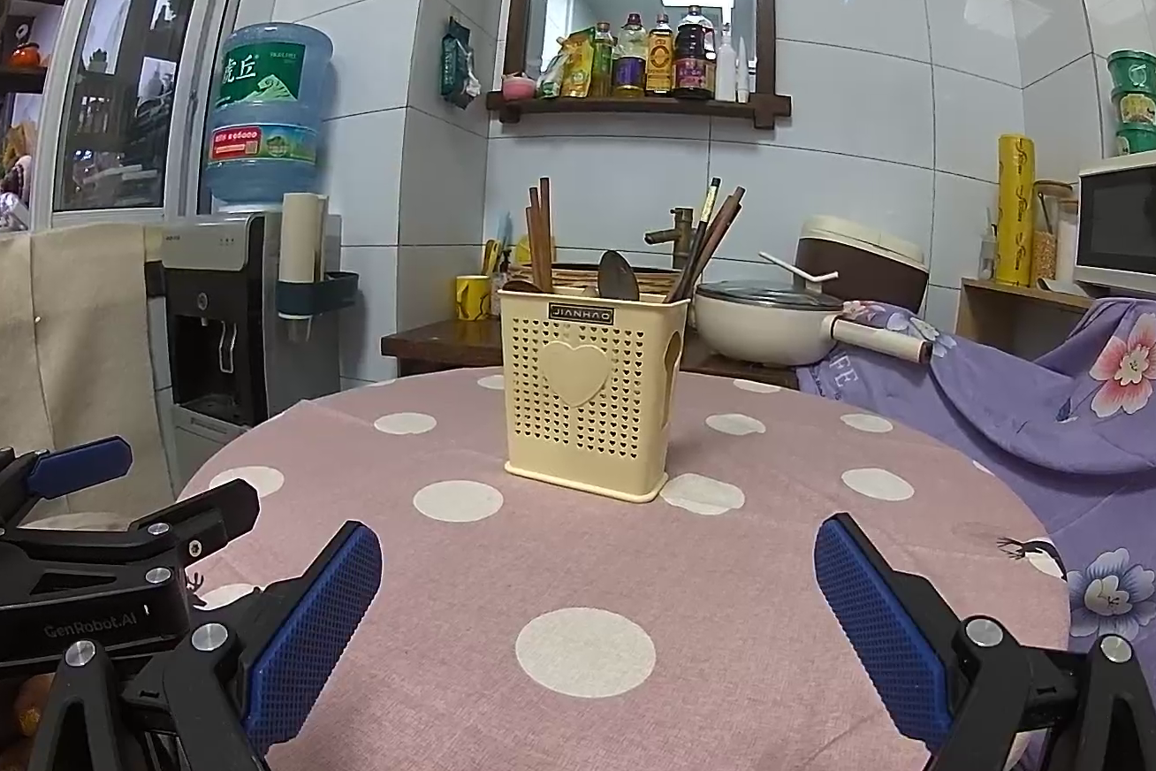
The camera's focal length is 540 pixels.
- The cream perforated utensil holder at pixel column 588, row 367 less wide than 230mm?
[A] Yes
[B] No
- A
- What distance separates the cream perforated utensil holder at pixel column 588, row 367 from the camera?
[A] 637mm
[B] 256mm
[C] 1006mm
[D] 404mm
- D
